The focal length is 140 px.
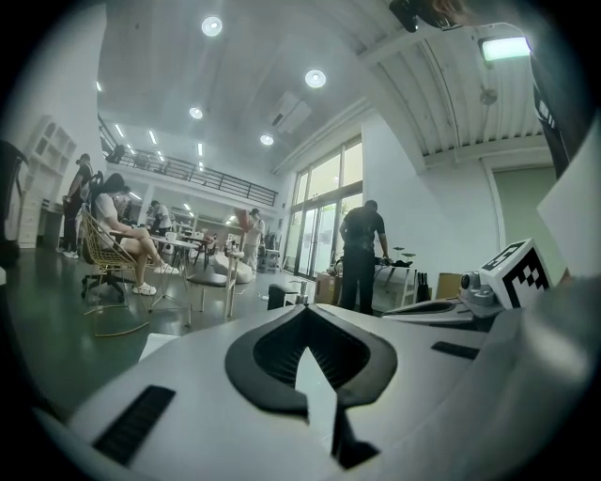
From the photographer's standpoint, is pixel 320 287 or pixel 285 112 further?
pixel 285 112

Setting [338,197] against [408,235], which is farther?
[338,197]

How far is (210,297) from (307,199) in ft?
14.45

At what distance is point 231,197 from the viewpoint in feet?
17.00

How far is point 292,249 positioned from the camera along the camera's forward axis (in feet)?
17.50

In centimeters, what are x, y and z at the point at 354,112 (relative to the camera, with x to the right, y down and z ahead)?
(142.5, -352.1, 304.8)

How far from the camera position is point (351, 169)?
3712 millimetres

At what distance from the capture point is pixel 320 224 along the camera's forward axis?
4342 mm

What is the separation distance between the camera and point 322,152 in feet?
15.57

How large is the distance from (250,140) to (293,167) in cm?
218.6

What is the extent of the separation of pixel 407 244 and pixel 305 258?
10.081ft

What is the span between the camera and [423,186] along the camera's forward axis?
190.1 centimetres

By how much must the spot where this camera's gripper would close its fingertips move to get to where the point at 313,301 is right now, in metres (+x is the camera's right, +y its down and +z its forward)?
(0.163, 1.010, 2.193)

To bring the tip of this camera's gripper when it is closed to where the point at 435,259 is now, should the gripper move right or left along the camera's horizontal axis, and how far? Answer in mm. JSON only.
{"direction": "right", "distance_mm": 1969}

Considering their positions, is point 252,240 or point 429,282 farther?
point 252,240

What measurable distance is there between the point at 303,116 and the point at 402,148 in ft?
10.89

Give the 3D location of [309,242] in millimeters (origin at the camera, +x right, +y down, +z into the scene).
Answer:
(204, 133, 4587)

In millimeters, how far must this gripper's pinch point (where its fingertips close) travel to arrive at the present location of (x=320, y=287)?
2481

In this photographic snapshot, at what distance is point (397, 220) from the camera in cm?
224.2

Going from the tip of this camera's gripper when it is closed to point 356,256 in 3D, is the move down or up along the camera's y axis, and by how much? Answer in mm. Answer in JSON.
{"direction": "down", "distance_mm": 171}

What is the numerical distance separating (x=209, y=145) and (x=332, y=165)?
17.275 ft

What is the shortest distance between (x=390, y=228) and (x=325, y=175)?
3.14 metres

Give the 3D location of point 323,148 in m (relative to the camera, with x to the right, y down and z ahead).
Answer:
(0.729, -3.223, 4.576)

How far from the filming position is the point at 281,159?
19.398ft

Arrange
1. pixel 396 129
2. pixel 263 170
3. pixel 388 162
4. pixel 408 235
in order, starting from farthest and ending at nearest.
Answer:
pixel 263 170, pixel 388 162, pixel 408 235, pixel 396 129

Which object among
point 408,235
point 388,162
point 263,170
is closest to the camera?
point 408,235

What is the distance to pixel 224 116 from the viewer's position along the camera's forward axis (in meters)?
3.91
